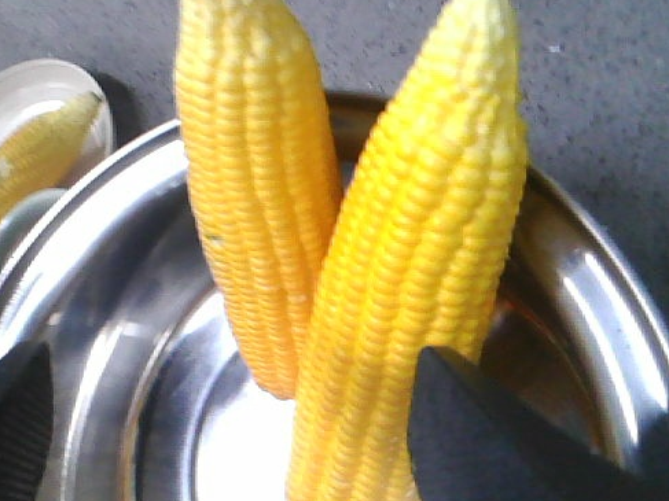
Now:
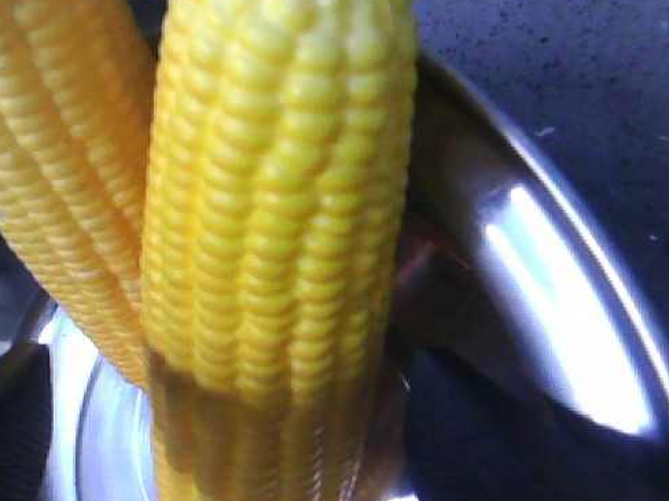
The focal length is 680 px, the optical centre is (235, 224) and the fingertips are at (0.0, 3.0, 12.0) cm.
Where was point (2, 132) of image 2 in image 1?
[249, 188]
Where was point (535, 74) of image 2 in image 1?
[593, 185]
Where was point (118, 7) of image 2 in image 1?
[327, 120]
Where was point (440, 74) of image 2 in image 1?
[538, 177]
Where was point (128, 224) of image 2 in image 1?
[305, 256]
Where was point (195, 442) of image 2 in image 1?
[344, 402]
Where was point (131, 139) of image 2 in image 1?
[319, 200]
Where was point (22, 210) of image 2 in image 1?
[240, 239]
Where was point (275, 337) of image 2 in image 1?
[420, 327]
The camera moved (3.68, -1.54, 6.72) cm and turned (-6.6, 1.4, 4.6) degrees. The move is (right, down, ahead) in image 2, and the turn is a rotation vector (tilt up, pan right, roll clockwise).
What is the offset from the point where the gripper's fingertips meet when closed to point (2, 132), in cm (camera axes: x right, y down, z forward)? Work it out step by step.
Match in image 1: (249, 188)
Lens distortion: small
Without the rotation = (249, 188) rotated by (6.6, -1.4, -4.6) degrees = (226, 108)
Disparity in x = 226 - 2 = 224 px
Pixels from centre = 226 - 235 = -9 px
Depth = (focal length * move right - pixels from centre * move ahead) / disparity = (680 * 3.68 - (-9) * 6.72) / 224 = (2502.4 - (-60.48)) / 224 = 2562.88 / 224 = 11.4 cm
Right of the camera = (x - centre x) * depth / focal length = (2 - 235) * 11.4 / 680 = -3.9 cm
Down from the camera = (y - centre y) * depth / focal length = (132 - 224) * 11.4 / 680 = -1.5 cm
Offset = (right, down, depth) - fingertips = (-3.9, -1.5, 11.4) - (0.0, 3.0, 12.0) = (-3.9, -4.5, -0.6) cm
Between the fingers? no
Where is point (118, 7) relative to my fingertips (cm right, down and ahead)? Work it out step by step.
Match in image 1: (327, 120)
Lens distortion: small
Without the rotation = (327, 120) rotated by (6.6, -1.4, -4.6) degrees = (300, 32)
Disparity in x = 300 - 118 = 182 px
Pixels from centre = 300 - 235 = 65 px
Depth = (focal length * move right - pixels from centre * move ahead) / disparity = (680 * 3.68 - 65 * 6.72) / 182 = (2502.4 - 436.8) / 182 = 2065.6 / 182 = 11.3 cm
Right of the camera = (x - centre x) * depth / focal length = (118 - 235) * 11.3 / 680 = -1.9 cm
Down from the camera = (y - centre y) * depth / focal length = (7 - 224) * 11.3 / 680 = -3.6 cm
Offset = (right, down, depth) - fingertips = (-1.9, -3.6, 11.3) - (0.0, 3.0, 12.0) = (-1.9, -6.6, -0.7) cm
Between the fingers? no
